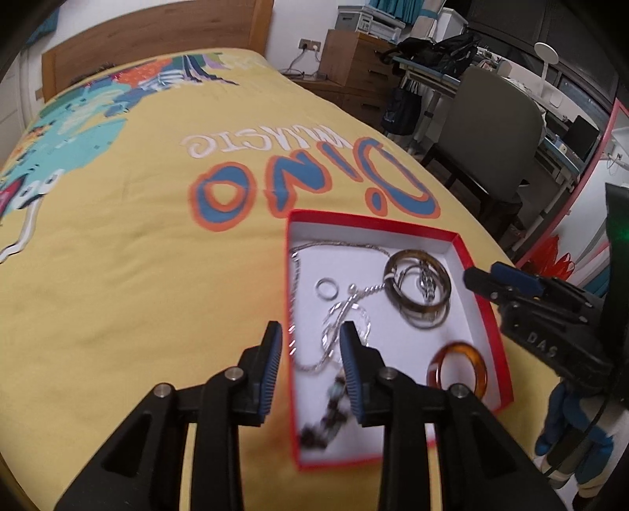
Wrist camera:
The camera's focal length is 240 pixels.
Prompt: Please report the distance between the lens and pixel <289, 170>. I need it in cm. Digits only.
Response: 29.6

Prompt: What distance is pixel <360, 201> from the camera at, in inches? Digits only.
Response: 11.1

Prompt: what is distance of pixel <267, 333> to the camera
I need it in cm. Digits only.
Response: 10.5

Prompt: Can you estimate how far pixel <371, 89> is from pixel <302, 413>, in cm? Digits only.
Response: 178.6

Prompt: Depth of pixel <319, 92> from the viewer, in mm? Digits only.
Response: 1233

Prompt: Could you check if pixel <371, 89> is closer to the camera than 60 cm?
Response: no

